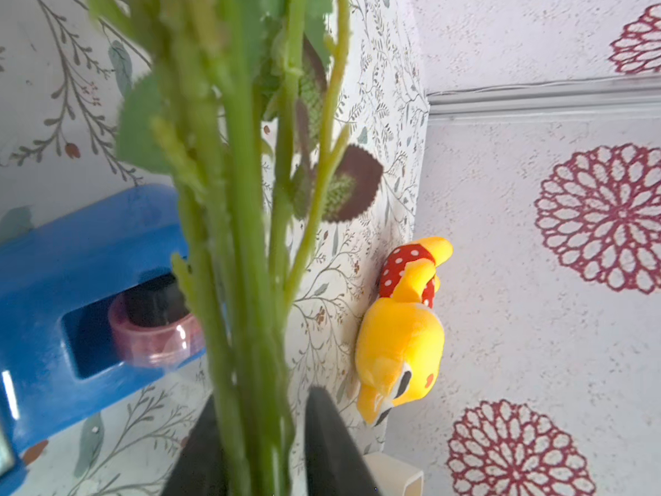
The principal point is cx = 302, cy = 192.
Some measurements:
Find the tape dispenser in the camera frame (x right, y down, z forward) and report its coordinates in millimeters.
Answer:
(-70, 32, 102)
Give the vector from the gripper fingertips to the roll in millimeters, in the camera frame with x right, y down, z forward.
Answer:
(-40, -8, 24)
